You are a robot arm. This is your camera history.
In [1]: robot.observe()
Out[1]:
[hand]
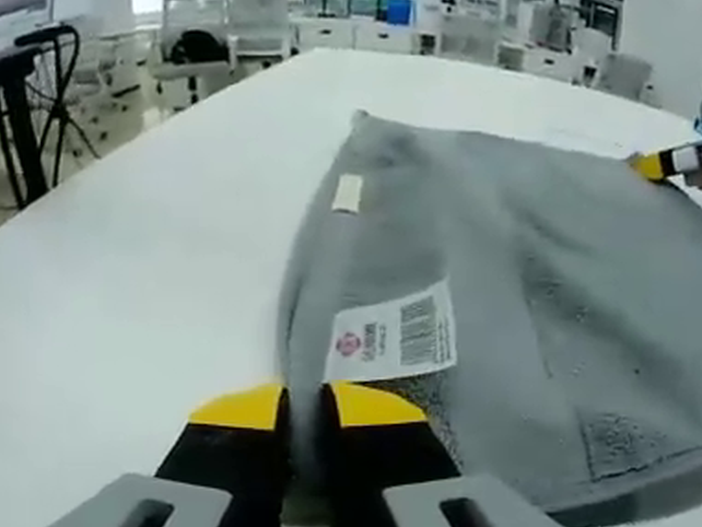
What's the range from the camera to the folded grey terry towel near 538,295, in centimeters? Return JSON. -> {"value_cm": 17.0}
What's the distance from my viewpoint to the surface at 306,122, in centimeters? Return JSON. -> {"value_cm": 37.7}
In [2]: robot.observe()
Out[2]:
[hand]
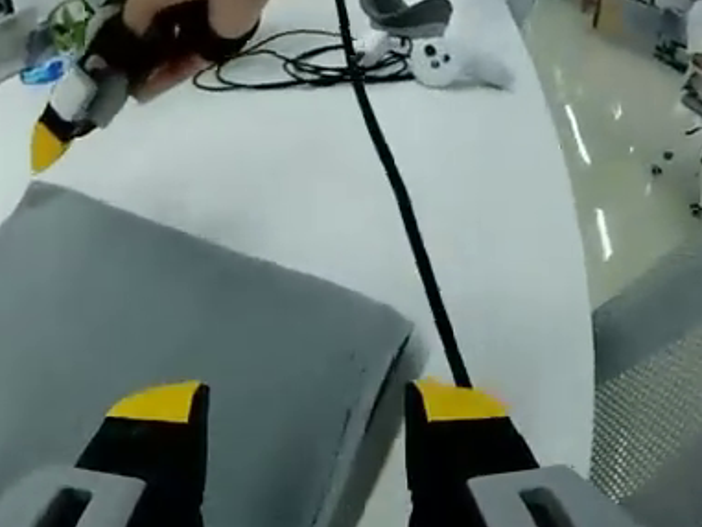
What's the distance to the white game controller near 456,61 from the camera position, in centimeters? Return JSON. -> {"value_cm": 41.6}
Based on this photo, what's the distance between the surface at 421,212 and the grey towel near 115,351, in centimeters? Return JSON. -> {"value_cm": 22.2}
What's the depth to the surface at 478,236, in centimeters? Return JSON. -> {"value_cm": 26.3}
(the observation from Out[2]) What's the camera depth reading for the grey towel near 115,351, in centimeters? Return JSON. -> {"value_cm": 19.0}
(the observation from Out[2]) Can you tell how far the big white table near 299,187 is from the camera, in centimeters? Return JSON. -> {"value_cm": 29.9}
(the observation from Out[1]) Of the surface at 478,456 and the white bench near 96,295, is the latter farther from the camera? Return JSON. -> {"value": true}
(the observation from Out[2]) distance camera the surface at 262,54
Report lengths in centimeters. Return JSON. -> {"value_cm": 53.4}
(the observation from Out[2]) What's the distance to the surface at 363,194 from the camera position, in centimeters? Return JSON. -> {"value_cm": 29.3}
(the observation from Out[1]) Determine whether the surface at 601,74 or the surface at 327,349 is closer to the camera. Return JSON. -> {"value": "surface at 327,349"}
